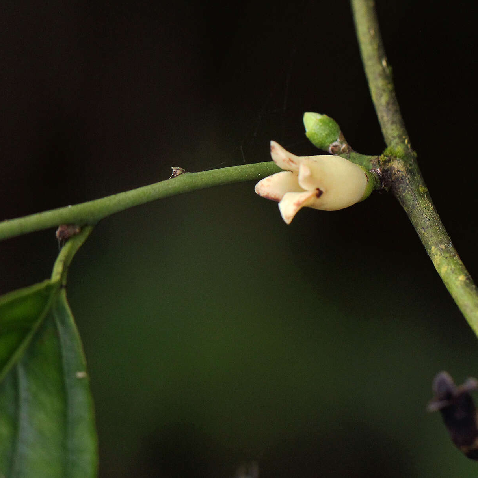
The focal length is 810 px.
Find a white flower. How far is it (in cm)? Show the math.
Position in the image: (313, 182)
Edge pixels: (255, 185), (371, 184)
Size in the image = √((371 - 255)² + (185 - 184)²) = 116 px
Physical size ≈ 1.4 cm
Depth = focal length · physical size / size in the image = 810 · 1.4 / 116 = 9.8 cm
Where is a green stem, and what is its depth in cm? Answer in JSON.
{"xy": [68, 254], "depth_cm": 9.8}
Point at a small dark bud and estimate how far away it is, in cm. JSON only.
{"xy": [462, 417], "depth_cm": 8.8}
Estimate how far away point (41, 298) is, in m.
0.098
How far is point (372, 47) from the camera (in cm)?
12.0
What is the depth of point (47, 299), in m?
0.099
